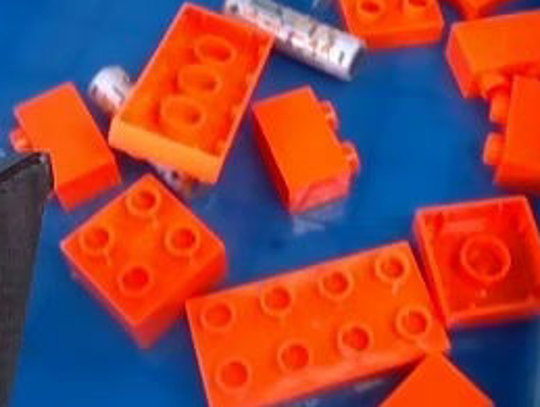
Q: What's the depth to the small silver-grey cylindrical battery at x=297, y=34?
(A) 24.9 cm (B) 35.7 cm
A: A
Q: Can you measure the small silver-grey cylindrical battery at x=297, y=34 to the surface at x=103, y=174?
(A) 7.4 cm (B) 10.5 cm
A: A
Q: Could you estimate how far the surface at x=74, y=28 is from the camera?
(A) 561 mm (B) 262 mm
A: B
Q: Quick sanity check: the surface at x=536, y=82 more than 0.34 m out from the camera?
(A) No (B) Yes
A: A
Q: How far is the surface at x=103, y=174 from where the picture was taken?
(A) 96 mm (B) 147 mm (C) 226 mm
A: C
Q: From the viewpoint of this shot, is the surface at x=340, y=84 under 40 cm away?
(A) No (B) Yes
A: B
